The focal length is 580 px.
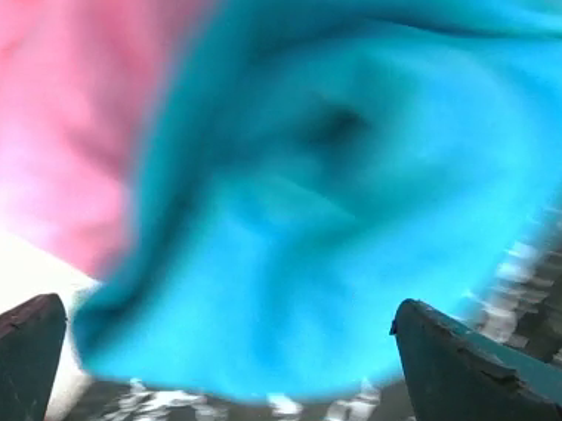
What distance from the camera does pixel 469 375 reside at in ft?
0.35

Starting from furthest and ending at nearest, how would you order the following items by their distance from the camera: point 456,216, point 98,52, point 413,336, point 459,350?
point 456,216, point 98,52, point 413,336, point 459,350

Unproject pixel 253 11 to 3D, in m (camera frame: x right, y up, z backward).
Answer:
(-0.009, 0.066, -0.192)

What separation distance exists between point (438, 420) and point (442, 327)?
1.9 cm

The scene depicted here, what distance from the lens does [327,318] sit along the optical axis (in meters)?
0.21

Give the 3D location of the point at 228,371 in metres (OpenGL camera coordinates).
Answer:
(-0.020, -0.062, -0.218)

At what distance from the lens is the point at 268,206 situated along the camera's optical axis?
0.20 m

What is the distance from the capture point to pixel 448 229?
212mm

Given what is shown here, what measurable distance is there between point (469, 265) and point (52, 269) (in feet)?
0.67

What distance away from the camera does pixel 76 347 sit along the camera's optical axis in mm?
197

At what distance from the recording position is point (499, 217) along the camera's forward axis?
219 millimetres

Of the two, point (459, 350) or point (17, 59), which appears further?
point (17, 59)

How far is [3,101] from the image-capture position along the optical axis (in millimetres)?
199

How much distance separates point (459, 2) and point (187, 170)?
0.361 feet

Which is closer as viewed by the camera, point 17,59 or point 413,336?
point 413,336

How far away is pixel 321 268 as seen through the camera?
20.8 cm

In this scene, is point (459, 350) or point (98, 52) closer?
point (459, 350)

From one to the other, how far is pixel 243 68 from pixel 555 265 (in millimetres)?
322

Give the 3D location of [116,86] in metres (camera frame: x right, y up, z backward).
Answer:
(-0.056, 0.042, -0.192)

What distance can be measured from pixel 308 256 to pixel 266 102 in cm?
5.6

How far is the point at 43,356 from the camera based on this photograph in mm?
126

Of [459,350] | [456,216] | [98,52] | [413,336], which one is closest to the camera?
[459,350]
